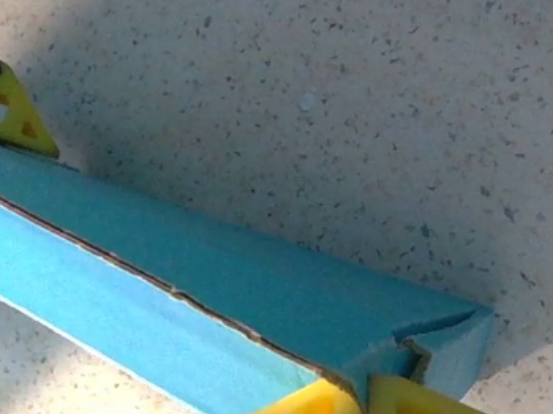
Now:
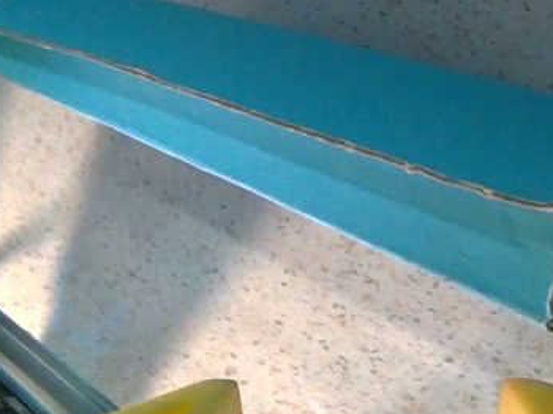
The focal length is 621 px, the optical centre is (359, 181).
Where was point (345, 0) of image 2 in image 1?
[223, 104]
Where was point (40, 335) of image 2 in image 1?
out of view
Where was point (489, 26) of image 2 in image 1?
[357, 157]
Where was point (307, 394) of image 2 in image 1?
out of view
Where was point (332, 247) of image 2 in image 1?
hidden
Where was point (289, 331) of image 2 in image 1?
out of view
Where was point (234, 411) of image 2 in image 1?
on the gripper
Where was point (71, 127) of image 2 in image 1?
out of view
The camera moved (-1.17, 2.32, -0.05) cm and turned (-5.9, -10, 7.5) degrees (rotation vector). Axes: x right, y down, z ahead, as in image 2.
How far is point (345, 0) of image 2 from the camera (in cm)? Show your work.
Same point in image 1: (223, 104)
Lens distortion: small
With the camera's turn undone = (223, 104) rotated by (5.9, 10, -7.5) degrees = (319, 52)
Shift in y = 52 - 0 = 52 px
Pixels from centre = 52 - 181 = -129 px
Depth = (focal length × move down - pixels from centre × move ahead) / shift = (621 × 2.32 - (-129) × (-0.05)) / 52 = (1440.72 - 6.45) / 52 = 1434.27 / 52 = 27.6 cm
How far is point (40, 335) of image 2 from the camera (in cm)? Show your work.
Same point in image 1: out of view, so can't triangulate
Depth by eye ≈ 42.1 cm
